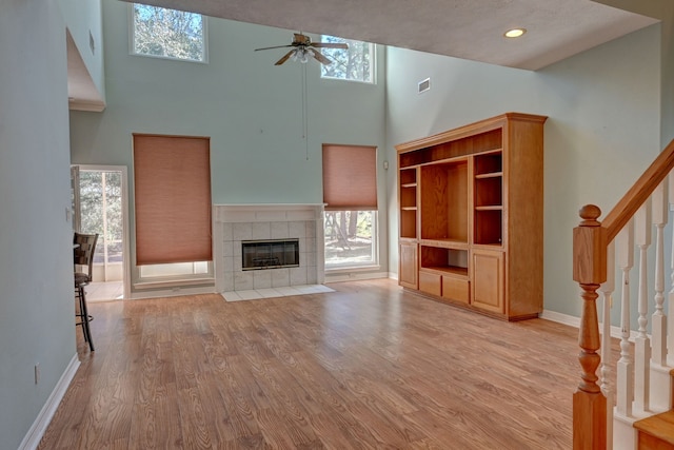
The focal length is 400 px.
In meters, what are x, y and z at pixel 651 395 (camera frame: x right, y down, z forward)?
(1.48, 0.81, 1.90)

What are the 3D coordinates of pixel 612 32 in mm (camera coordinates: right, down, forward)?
(2516, -1761, 3680)

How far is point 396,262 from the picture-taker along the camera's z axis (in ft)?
24.8

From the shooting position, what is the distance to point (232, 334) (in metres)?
4.29

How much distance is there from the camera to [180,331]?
14.5 ft

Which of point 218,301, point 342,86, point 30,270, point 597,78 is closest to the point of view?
point 30,270

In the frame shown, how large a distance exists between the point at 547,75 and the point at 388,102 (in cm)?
348

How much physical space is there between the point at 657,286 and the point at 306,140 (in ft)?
19.6

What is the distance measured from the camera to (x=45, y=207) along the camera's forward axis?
2.72 metres

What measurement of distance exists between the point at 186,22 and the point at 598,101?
5909 millimetres

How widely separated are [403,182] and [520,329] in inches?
120

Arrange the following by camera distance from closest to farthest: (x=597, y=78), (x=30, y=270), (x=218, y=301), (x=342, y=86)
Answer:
1. (x=30, y=270)
2. (x=597, y=78)
3. (x=218, y=301)
4. (x=342, y=86)

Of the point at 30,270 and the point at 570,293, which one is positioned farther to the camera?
the point at 570,293

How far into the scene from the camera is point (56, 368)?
2.80 m

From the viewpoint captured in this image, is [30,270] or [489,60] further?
[489,60]

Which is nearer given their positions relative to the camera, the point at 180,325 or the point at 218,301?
the point at 180,325

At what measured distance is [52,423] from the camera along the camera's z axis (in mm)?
2482

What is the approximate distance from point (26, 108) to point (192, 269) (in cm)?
454

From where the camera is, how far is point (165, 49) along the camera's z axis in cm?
633

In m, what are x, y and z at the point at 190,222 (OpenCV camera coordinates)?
(-2.36, -0.03, 6.46)

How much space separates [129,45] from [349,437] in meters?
6.30

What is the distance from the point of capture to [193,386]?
299cm

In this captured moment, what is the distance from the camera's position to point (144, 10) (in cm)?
616
